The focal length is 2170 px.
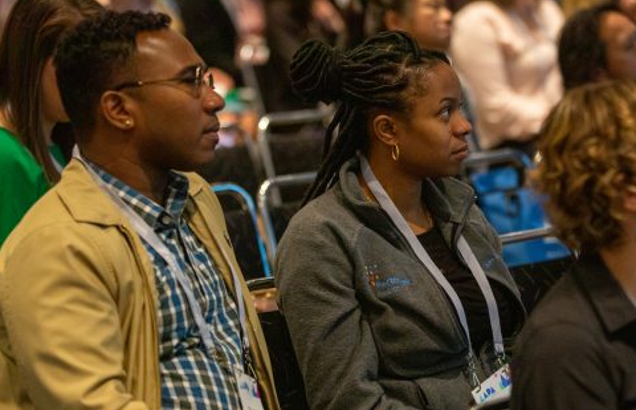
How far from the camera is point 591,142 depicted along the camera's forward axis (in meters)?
3.70

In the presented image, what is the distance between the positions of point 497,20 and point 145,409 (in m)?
5.82

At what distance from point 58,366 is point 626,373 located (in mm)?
985

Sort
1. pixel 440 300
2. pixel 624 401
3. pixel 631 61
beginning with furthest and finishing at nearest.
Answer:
pixel 631 61
pixel 440 300
pixel 624 401

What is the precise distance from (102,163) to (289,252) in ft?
1.54

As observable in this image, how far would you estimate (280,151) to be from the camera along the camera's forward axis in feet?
26.4

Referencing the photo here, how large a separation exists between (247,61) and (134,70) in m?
5.89

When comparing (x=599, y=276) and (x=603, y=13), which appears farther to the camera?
(x=603, y=13)

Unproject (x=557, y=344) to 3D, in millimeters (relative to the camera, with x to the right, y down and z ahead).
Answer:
(396, 231, 3600)

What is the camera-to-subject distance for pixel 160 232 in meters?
4.36

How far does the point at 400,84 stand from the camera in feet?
16.1

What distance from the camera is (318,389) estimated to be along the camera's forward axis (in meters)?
4.51

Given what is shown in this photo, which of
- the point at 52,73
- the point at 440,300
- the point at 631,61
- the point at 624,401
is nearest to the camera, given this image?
the point at 624,401

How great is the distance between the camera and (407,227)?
15.6 ft

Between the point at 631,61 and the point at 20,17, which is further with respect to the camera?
the point at 631,61

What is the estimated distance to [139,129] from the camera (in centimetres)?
437

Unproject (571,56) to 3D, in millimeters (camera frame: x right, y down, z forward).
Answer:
(868, -508, 7424)

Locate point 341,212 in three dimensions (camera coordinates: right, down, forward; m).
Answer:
(0.05, 0.02, 4.69)

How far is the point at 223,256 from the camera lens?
453 cm

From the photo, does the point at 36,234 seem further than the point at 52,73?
No

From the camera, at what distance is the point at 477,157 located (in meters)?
7.39

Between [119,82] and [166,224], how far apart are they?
301 mm

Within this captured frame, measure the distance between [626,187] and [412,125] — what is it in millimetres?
1214
